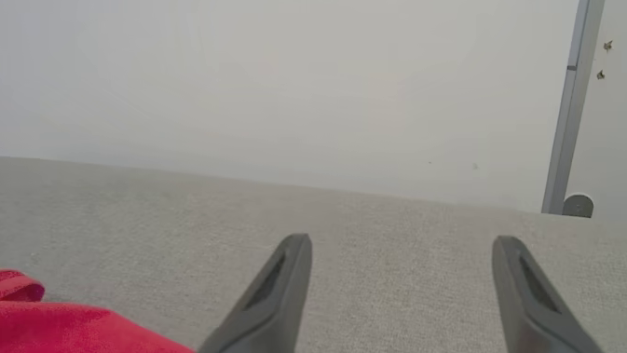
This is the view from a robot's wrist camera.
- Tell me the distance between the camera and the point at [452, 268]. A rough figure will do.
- 13 inches
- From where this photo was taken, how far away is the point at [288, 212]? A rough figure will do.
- 17 inches
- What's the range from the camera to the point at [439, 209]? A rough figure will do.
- 17 inches
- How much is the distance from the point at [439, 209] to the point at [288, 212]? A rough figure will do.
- 5 inches
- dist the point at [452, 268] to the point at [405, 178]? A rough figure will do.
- 13 inches
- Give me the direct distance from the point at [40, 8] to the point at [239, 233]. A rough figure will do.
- 22 inches
